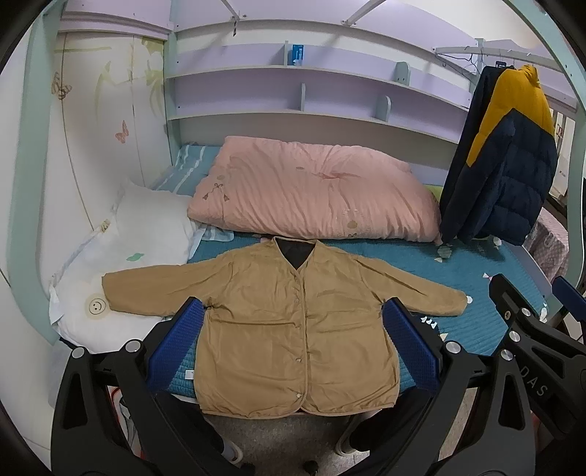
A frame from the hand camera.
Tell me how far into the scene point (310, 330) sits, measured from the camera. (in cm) About 51.4 centimeters
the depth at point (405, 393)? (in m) About 0.398 meters
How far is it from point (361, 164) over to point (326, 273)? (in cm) About 44.9 centimeters
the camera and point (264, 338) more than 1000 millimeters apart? No
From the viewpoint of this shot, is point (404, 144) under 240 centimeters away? Yes
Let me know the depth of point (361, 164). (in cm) About 81.8 centimeters
